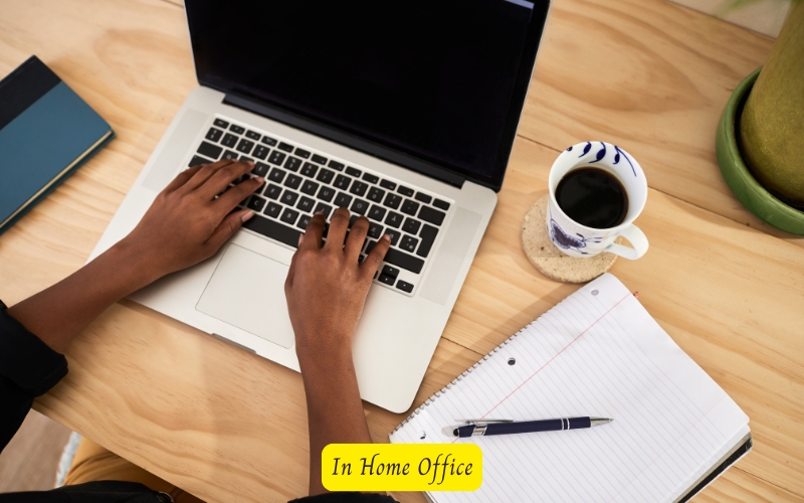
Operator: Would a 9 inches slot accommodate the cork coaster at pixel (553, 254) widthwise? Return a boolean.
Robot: True
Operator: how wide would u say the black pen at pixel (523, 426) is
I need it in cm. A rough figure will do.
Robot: 1 centimetre
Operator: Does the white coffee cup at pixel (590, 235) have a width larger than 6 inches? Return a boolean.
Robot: False
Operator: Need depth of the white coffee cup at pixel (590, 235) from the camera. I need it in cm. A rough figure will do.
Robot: 69 centimetres
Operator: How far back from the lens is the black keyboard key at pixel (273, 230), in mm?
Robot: 788 millimetres
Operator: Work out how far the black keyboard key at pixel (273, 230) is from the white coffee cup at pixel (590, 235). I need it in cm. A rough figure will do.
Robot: 31 centimetres
